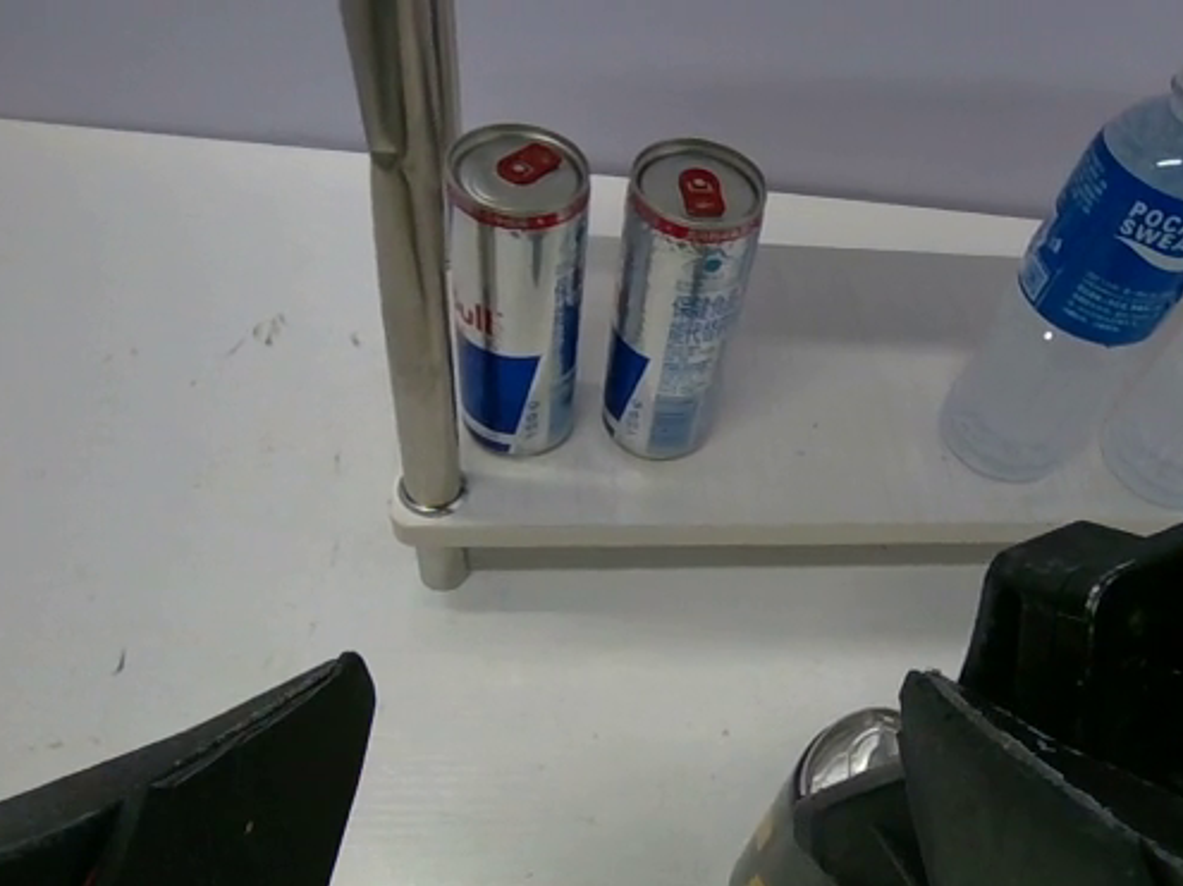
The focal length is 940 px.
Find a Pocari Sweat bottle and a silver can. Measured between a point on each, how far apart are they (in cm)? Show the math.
Pocari Sweat bottle: at (1155, 194), depth ≈ 33.5 cm
Silver can: at (691, 194), depth ≈ 33.8 cm
Offset in the image plane ≈ 16.8 cm
Depth offset = 33.8 - 33.5 = 0.3 cm
Straight-line distance = √(offset in the image plane² + depth offset²) = √(16.8² + 0.3²) = 16.8 cm
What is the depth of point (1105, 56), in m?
0.601
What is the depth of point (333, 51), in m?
0.577
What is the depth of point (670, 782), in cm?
42.5
